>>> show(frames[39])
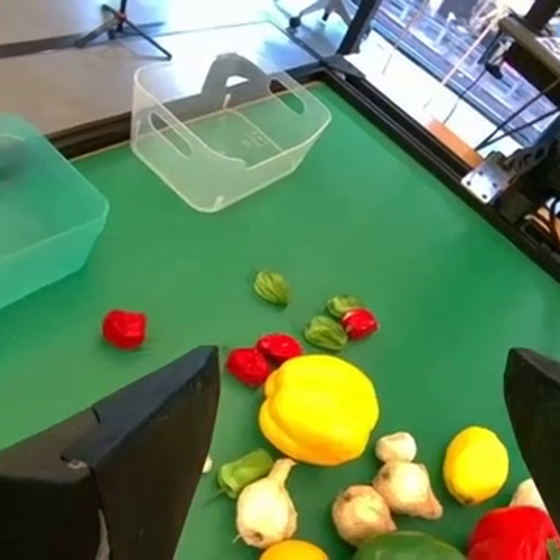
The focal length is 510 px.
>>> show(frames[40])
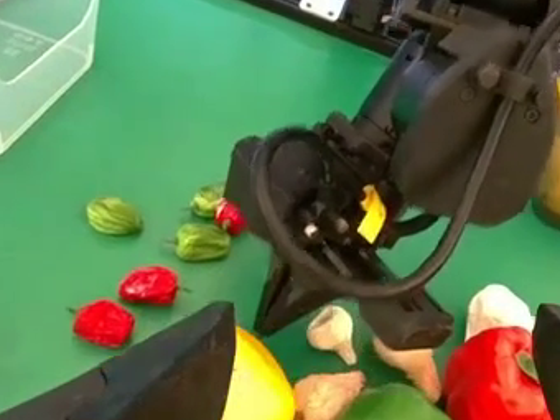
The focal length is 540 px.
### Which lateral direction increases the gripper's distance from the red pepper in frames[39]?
Right

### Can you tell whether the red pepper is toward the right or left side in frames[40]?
Right

